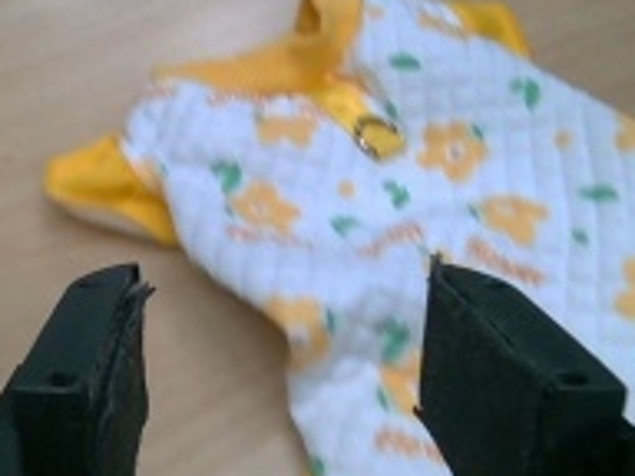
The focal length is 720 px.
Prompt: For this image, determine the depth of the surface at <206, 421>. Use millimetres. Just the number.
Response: 231

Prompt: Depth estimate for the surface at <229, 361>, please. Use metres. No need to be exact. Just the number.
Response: 0.25

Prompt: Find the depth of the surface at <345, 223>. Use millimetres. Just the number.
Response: 279

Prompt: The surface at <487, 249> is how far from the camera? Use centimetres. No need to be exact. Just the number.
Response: 27

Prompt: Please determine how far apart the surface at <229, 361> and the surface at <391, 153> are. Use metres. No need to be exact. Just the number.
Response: 0.12

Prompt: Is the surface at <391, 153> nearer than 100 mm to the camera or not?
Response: no

